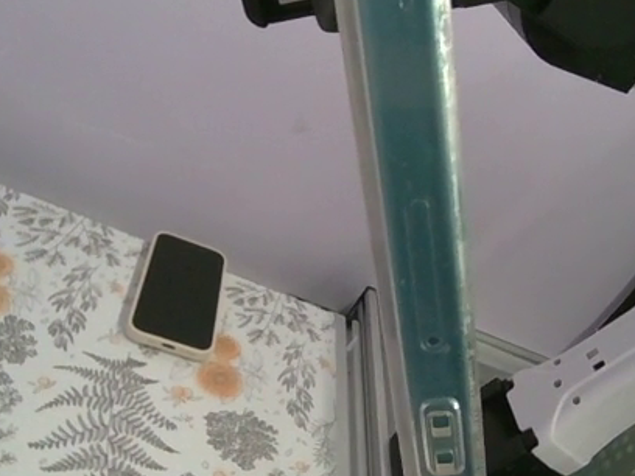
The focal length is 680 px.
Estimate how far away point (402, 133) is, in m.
0.07
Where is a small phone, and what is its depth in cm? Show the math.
Pixel: (173, 311)
Opposite edges: (132, 284), (221, 306)
Span in pixels = √((221 − 132)² + (306 − 284)²) = 92 px
Physical span ≈ 8.1 cm
Distance from the camera = focal length × physical span ÷ span in pixels = 680 × 8.1 ÷ 92 = 59.9 cm
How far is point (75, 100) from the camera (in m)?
0.64
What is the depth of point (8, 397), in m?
0.46
